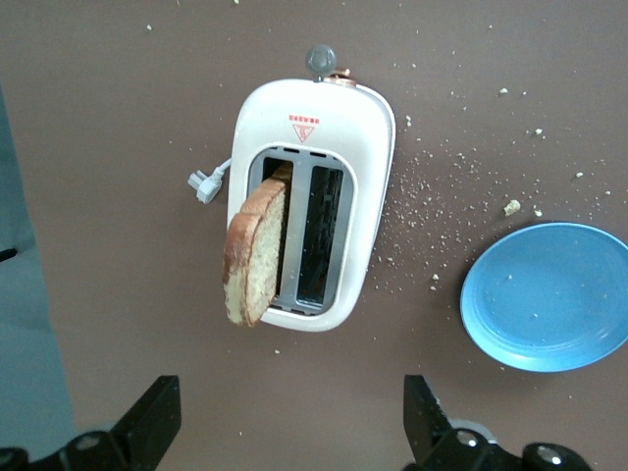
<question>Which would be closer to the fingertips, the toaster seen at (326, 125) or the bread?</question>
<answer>The bread</answer>
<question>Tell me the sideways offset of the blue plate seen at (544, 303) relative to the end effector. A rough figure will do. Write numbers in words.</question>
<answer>Twenty-nine centimetres to the right</answer>
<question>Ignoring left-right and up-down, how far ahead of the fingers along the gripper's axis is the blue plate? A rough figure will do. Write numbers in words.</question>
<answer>Thirty centimetres</answer>
